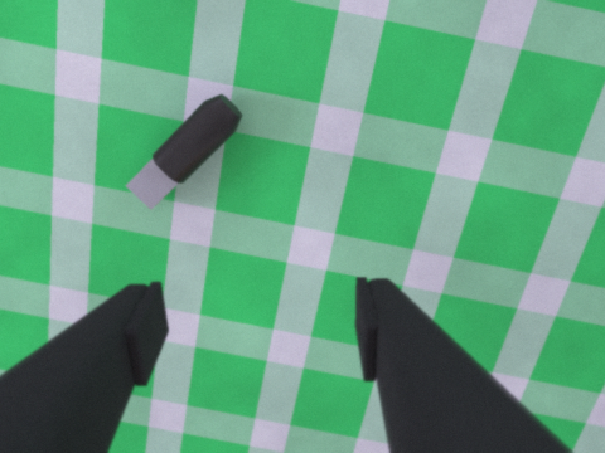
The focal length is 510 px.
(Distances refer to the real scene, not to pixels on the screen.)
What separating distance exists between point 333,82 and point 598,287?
0.479 feet

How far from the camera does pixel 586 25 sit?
189mm

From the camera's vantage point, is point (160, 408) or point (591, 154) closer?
point (591, 154)

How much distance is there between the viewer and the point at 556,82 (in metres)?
0.196

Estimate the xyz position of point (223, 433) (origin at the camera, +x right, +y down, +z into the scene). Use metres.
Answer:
(-0.040, 0.106, 0.261)

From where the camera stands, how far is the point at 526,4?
187 mm

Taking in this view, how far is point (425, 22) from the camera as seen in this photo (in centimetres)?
19.1

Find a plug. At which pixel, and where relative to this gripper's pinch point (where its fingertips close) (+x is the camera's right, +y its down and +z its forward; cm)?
[187,150], offset (-3.6, -4.5, 9.4)

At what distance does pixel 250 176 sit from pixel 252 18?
62 mm

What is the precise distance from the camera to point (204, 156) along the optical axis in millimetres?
199

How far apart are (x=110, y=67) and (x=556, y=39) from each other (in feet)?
0.563

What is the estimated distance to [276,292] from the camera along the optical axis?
0.763 feet

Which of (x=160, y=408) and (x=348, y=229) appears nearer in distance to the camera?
(x=348, y=229)

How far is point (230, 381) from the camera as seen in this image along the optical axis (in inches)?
9.85

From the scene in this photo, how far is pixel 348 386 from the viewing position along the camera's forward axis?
0.813 ft

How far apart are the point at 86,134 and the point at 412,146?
0.134m

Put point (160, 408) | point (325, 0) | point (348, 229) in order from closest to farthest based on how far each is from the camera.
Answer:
point (325, 0) → point (348, 229) → point (160, 408)

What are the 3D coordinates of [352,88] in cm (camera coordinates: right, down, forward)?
(1.9, -5.4, 20.1)
